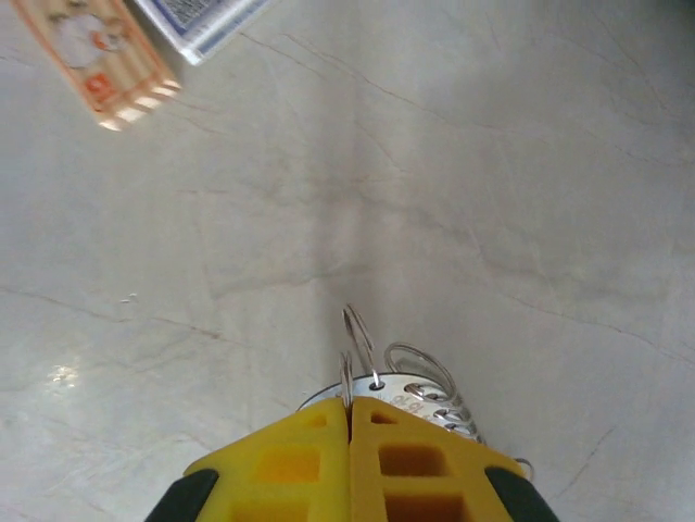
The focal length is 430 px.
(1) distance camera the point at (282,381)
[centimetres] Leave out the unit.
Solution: 18.1
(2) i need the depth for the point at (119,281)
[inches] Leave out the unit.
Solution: 6.5
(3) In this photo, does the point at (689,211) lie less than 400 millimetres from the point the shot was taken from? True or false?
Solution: true
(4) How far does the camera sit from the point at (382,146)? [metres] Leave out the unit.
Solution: 0.168
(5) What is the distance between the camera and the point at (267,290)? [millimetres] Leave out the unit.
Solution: 173
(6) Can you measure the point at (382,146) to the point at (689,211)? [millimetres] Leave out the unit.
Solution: 143
